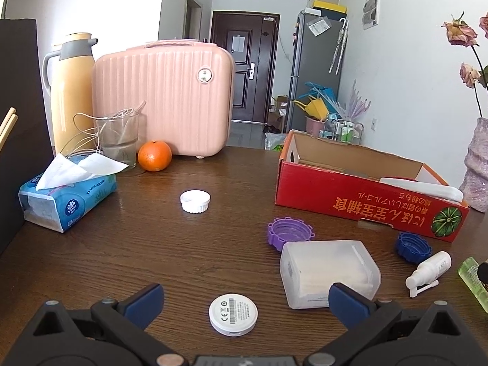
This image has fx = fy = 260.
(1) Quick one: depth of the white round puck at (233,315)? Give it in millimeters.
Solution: 203
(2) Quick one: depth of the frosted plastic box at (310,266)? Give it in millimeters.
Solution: 219
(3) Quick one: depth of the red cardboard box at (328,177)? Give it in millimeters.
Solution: 340
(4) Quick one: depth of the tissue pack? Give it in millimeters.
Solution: 255
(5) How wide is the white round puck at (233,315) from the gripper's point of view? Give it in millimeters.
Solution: 40
